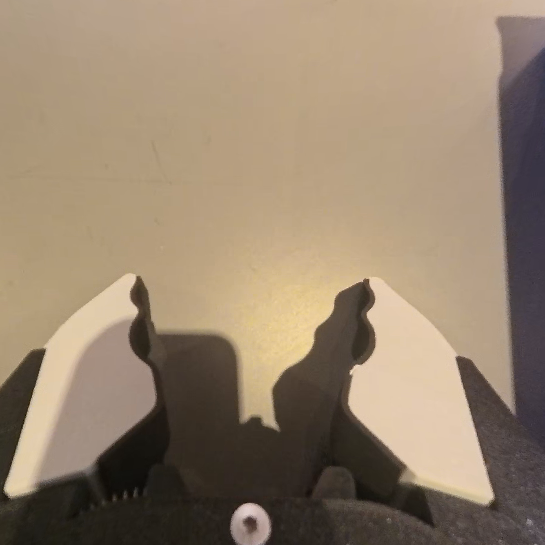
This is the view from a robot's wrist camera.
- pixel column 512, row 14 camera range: 18.5 centimeters
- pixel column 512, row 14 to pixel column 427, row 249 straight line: 13.4 centimeters
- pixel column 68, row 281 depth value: 13.7 centimeters
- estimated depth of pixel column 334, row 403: 13.2 centimeters
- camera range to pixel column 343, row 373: 13.6 centimeters
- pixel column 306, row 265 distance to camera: 14.6 centimeters
